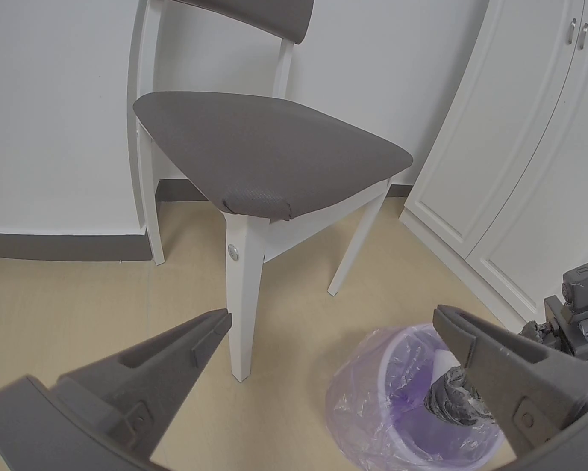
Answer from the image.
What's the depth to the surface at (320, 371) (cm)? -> 46 cm.
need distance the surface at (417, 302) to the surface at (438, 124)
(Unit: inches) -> 39 in.
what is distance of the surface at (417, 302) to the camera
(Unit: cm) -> 66 cm.
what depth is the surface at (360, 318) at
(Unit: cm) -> 58 cm.
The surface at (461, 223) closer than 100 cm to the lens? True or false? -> True.
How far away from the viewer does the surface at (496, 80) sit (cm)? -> 47 cm.
